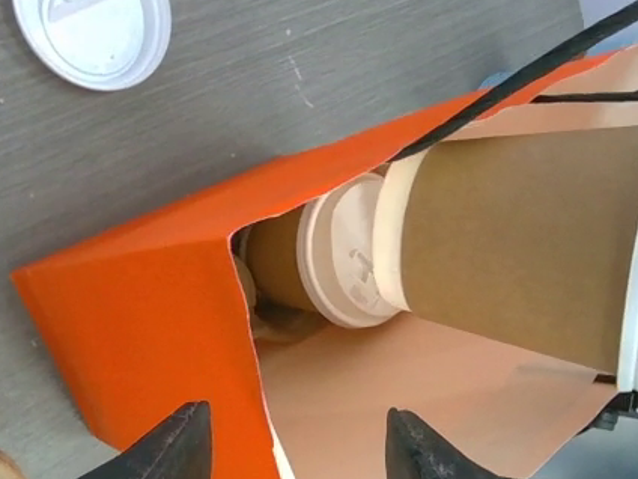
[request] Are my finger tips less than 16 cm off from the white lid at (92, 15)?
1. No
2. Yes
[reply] 1
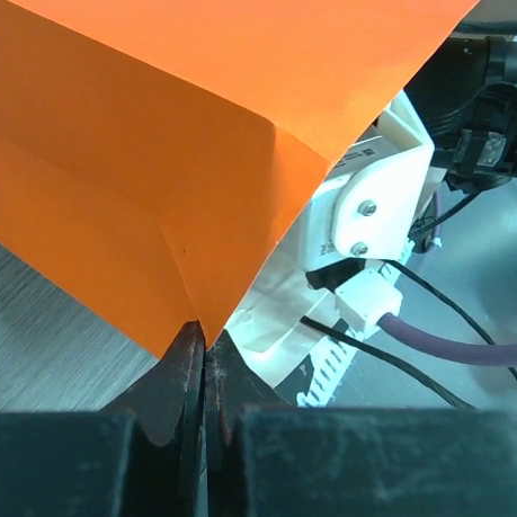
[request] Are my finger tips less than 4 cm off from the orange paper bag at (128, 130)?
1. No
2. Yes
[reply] 1
